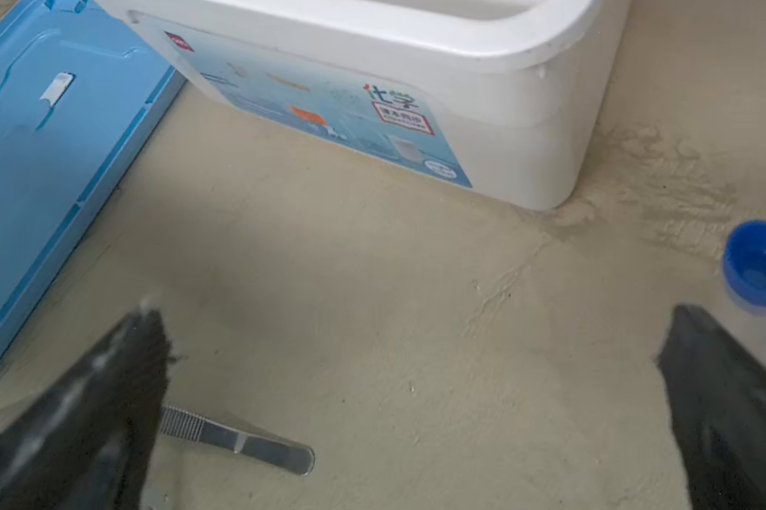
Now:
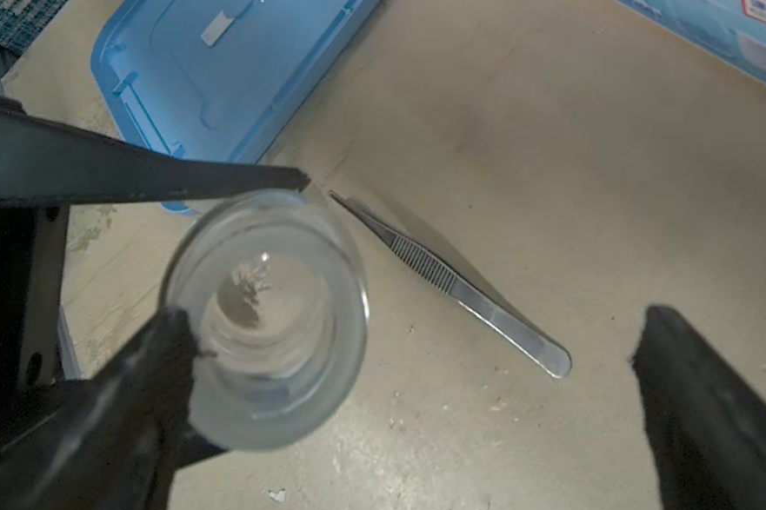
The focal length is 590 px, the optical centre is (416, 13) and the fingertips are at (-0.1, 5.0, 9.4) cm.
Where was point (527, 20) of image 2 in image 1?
[254, 171]
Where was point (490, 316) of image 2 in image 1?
[239, 444]
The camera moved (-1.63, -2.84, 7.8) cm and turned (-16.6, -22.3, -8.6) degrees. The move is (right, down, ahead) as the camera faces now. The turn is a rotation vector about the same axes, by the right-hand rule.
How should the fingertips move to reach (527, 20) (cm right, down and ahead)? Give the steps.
Match in image 1: (254, 171)
Lens distortion: small
With the camera's turn undone = (254, 171) rotated by (16.6, 22.3, 8.6) degrees = (482, -15)
Shift in x = 482 - 527 = -45 px
Pixels from centre = 482 - 416 = 66 px
Depth = (focal length * move right - pixels from centre * move ahead) / shift = (590 * (-1.63) - 66 * 7.8) / (-45) = (-961.7 - 514.8) / (-45) = -1476.5 / (-45) = 32.8 cm
Right of the camera = (x - centre x) * depth / focal length = (527 - 416) * 32.8 / 590 = 6.2 cm
Down from the camera = (y - centre y) * depth / focal length = (20 - 13) * 32.8 / 590 = 0.4 cm
From the fingertips = (right, down, depth) - fingertips = (6.2, 0.4, 32.8) - (-0.1, 5.0, 9.4) = (6.3, -4.6, 23.4) cm
Between the fingers? no
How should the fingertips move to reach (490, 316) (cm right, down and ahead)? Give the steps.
Match in image 1: (239, 444)
Lens distortion: small
With the camera's turn undone = (239, 444) rotated by (16.6, 22.3, 8.6) degrees = (443, 200)
Shift in y = 200 - 316 = -116 px
Pixels from centre = 200 - 13 = 187 px
Depth = (focal length * move down - pixels from centre * move ahead) / shift = (590 * (-2.84) - 187 * 7.8) / (-116) = (-1675.6 - 1458.6) / (-116) = -3134.2 / (-116) = 27.0 cm
Right of the camera: about 3.4 cm
Down from the camera: about 13.1 cm
From the fingertips = (right, down, depth) - fingertips = (3.4, 13.1, 27.0) - (-0.1, 5.0, 9.4) = (3.5, 8.1, 17.6) cm
Between the fingers? no
